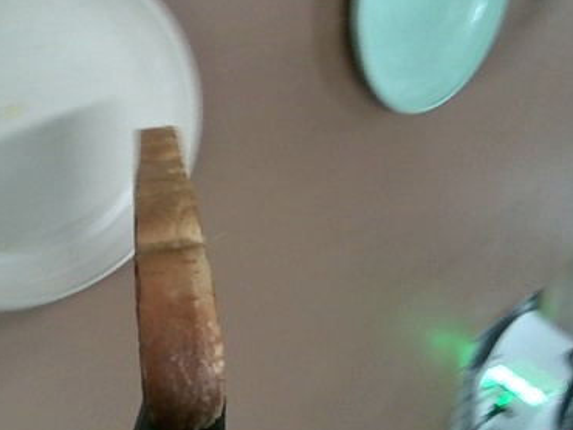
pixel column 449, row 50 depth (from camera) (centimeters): 55
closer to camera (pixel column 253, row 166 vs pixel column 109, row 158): pixel column 109, row 158
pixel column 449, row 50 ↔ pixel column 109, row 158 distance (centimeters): 34
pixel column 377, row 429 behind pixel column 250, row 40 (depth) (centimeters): 37
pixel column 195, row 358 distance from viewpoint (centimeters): 13
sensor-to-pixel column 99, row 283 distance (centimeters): 40
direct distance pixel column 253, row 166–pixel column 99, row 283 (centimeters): 14
